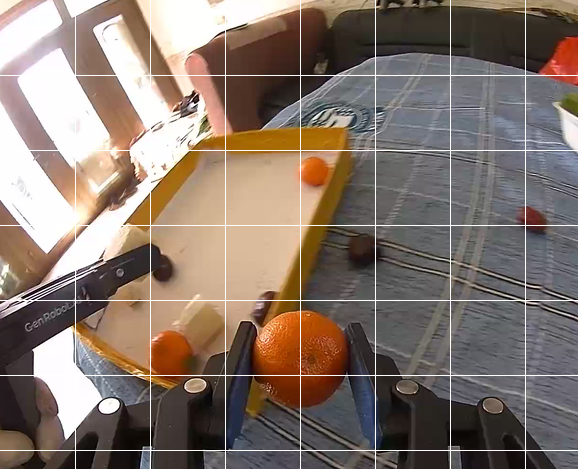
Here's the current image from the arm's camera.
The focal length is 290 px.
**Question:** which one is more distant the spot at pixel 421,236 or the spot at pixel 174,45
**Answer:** spot at pixel 174,45

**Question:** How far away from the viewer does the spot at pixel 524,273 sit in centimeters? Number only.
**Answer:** 17.5

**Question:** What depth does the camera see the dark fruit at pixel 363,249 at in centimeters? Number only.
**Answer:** 22.4

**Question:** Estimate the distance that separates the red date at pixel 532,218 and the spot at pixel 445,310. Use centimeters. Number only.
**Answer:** 12.3

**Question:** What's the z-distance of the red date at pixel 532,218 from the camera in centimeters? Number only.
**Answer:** 19.1

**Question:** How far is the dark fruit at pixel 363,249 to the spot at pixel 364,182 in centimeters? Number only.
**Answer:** 11.1

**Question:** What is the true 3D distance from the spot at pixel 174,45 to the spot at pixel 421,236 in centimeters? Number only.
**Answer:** 336.5

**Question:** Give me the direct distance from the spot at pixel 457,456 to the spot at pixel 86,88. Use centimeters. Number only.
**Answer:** 335.0

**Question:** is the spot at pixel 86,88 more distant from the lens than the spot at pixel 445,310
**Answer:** Yes.

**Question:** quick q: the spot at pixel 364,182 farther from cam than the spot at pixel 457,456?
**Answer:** Yes.

